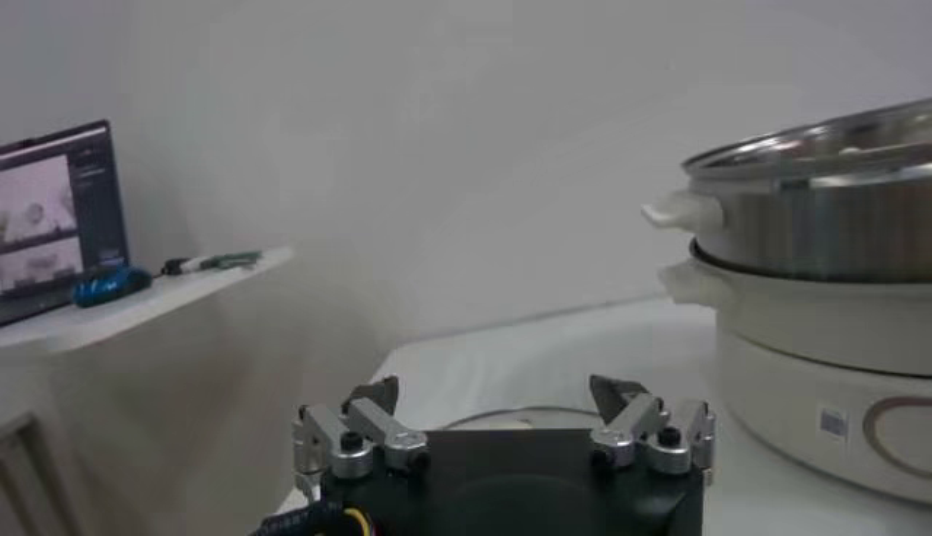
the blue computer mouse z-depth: 52.7cm
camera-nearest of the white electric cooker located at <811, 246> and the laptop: The white electric cooker
